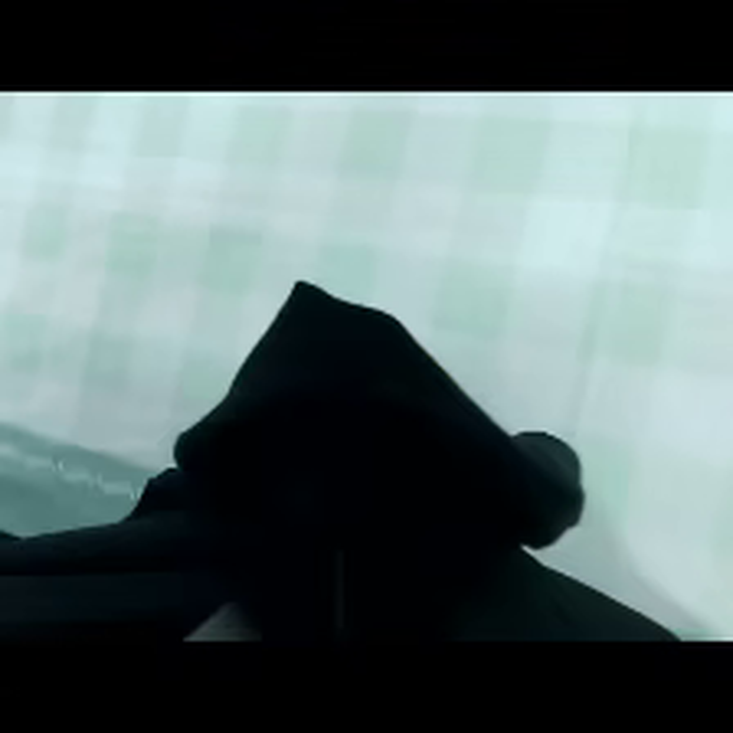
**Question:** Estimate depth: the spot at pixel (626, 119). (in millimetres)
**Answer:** 378 millimetres.

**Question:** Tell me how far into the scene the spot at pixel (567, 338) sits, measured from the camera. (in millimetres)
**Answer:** 378 millimetres.

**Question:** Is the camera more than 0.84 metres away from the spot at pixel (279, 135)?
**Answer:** Nope.

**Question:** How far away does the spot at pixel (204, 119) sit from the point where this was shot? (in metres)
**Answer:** 0.467 metres.

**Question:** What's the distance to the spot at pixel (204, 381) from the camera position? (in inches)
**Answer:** 17.4 inches.

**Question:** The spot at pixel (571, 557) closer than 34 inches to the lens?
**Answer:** Yep.

